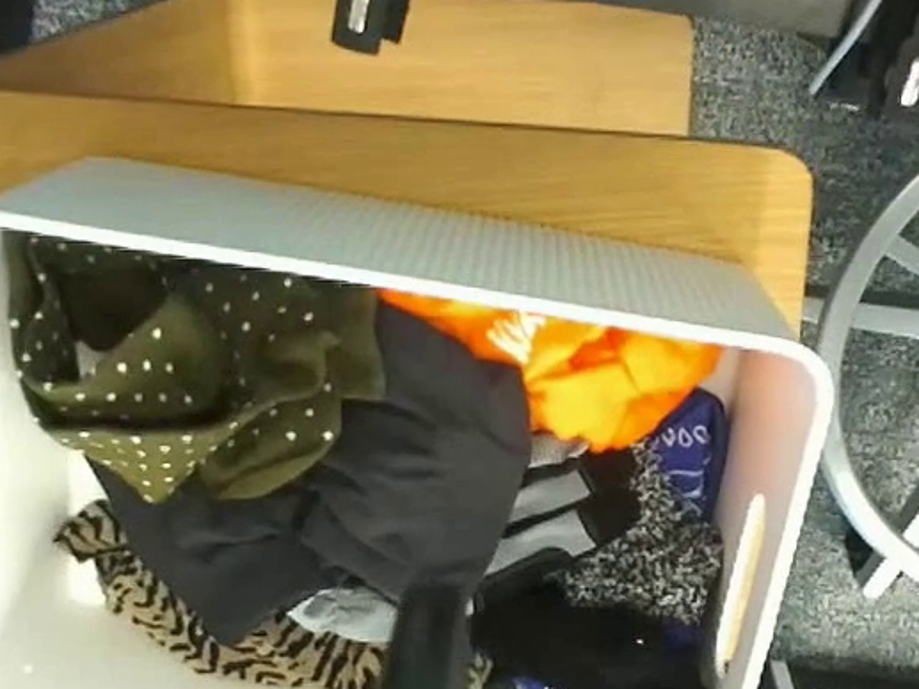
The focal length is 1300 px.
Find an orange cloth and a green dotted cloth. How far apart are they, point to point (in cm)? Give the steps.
Orange cloth: pixel (612, 379), depth ≈ 65.1 cm
Green dotted cloth: pixel (192, 361), depth ≈ 61.5 cm
Gap across the image ≈ 19.9 cm
Depth gap = 65.1 - 61.5 = 3.6 cm
Straight-line distance = √(gap across the image² + depth gap²) = √(19.9² + 3.6²) = 20.2 cm
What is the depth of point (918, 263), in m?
1.165
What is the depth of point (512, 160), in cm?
66.4
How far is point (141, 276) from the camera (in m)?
0.623
